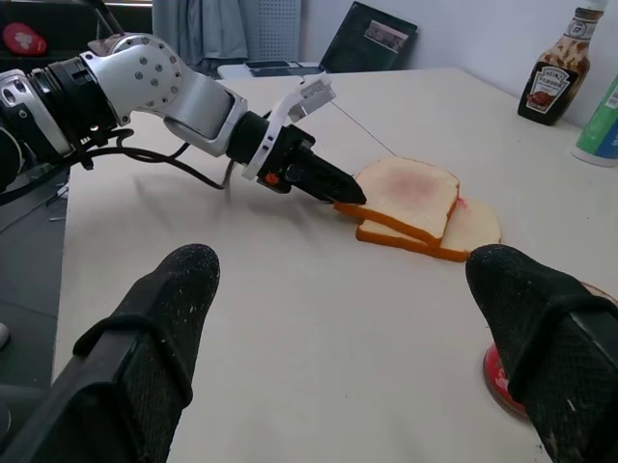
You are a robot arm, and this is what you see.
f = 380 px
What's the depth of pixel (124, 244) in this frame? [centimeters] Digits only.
33.5
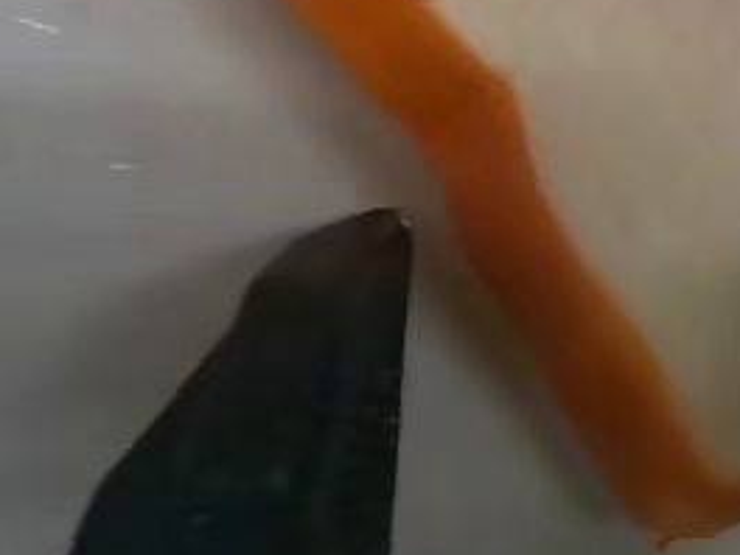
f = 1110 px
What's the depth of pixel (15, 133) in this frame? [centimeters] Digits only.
9.9
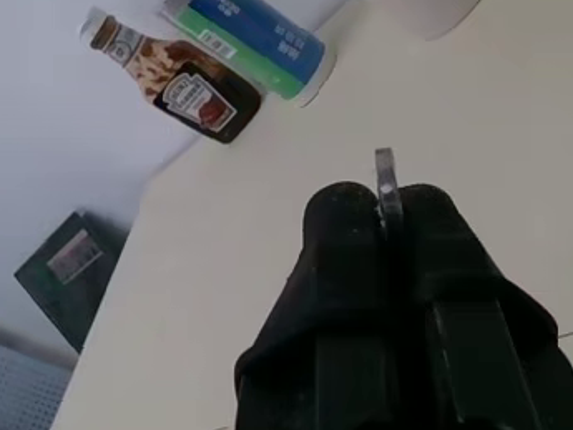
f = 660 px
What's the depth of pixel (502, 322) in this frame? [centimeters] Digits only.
6.5
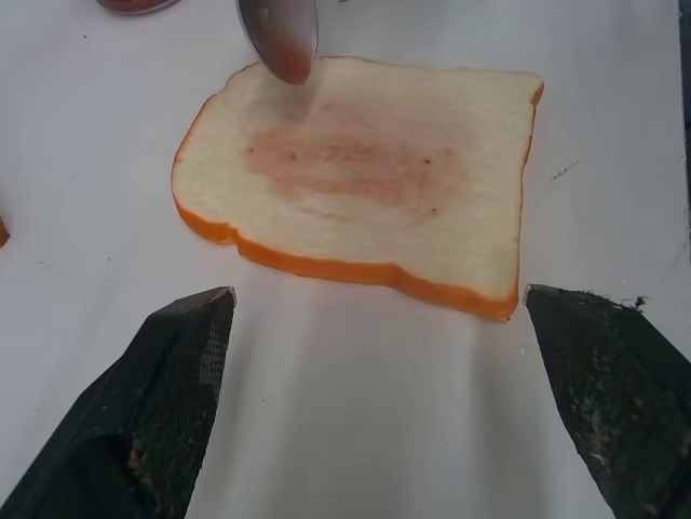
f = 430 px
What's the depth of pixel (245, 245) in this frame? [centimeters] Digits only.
15.1
